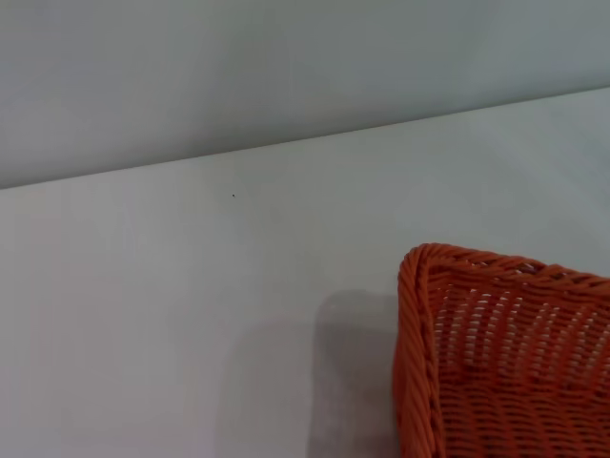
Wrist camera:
Operator: Depth comparison between the spot at 174,101 and the orange basket near 505,354: which is farther?
Robot: spot at 174,101
Operator: Depth comparison between the spot at 290,300 and the spot at 456,69: which is farther?
Robot: spot at 456,69
Operator: Using depth, how far is the spot at 290,300 from the orange basket near 505,354 in centimeters? Leave out the unit.
Robot: 14.4
Operator: So how far away from us is the spot at 121,247 in this picture in centimeters? Leave out the unit.
Robot: 41.7
Operator: depth from camera for the spot at 473,380
I need it in centimeters. Leave out the unit.
Robot: 37.3
